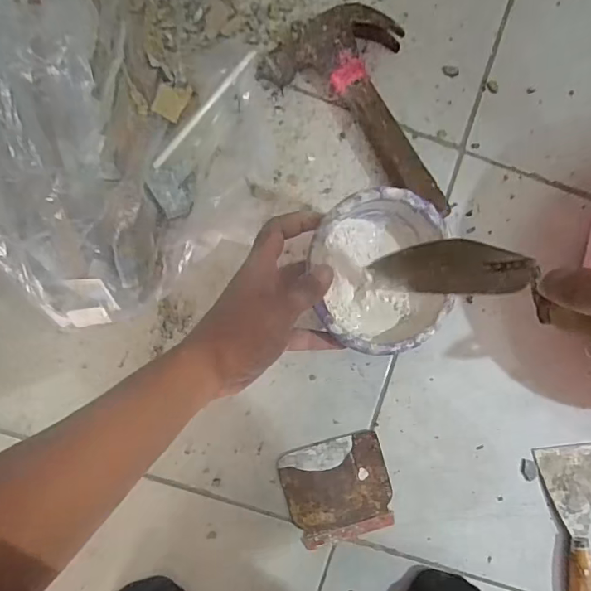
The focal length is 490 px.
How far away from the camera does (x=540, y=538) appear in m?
0.459

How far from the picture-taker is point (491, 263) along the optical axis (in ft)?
1.093

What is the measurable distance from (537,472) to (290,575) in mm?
272

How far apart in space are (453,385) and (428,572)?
18.8 cm

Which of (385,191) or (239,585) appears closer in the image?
(385,191)

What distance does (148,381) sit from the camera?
0.985 ft

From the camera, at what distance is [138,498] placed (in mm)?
444

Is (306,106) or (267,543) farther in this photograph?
(306,106)

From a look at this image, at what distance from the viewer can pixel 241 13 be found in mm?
525

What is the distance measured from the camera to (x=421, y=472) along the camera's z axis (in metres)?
0.466

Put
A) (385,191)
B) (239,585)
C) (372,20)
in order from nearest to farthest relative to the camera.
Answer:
(385,191) < (239,585) < (372,20)

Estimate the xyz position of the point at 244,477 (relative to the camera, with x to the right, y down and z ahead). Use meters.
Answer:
(-0.050, 0.182, 0.459)

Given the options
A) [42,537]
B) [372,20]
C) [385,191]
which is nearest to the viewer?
[42,537]

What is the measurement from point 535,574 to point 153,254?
497mm

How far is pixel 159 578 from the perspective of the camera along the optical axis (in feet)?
1.434

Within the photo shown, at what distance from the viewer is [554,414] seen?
47.2 cm

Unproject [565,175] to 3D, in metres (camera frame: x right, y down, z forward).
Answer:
(0.275, -0.115, 0.520)

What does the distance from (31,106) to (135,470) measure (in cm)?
27.7

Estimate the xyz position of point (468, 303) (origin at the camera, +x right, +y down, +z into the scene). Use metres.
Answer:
(0.175, 0.014, 0.495)

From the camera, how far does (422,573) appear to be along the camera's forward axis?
1.456ft

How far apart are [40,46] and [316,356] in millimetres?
315

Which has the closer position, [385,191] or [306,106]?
[385,191]

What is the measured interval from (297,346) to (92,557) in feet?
0.939
